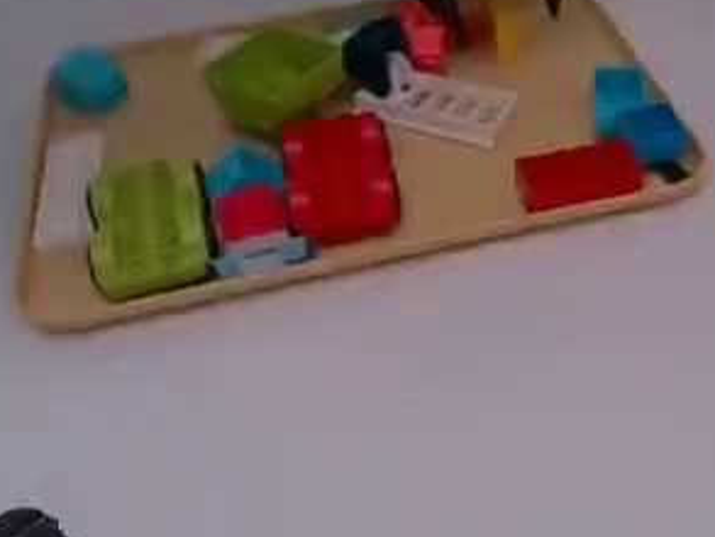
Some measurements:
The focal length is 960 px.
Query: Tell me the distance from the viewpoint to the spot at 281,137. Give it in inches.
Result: Approx. 22.1in
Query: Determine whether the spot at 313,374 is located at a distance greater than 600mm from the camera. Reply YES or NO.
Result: NO
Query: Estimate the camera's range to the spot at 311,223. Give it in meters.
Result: Approx. 0.507m
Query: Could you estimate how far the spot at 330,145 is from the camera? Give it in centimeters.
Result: Approx. 53.9cm
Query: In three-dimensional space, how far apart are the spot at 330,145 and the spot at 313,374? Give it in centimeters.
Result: Approx. 14.1cm
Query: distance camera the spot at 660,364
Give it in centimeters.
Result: Approx. 43.3cm
